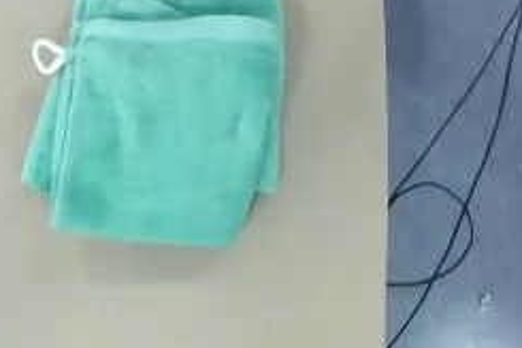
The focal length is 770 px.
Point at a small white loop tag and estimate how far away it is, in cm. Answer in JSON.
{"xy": [41, 48], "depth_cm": 65.1}
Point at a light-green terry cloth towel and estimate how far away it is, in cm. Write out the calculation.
Position in the image: (154, 148)
Edges: (46, 99), (280, 116)
Span in pixels = √((280 − 46)² + (116 − 99)²) = 235 px
True span ≈ 19.0 cm
Distance from the camera = focal length × true span / span in pixels = 770 × 19.0 / 235 = 62.3 cm
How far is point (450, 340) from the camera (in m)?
1.478
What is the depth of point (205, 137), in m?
0.580
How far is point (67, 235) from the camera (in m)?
0.647
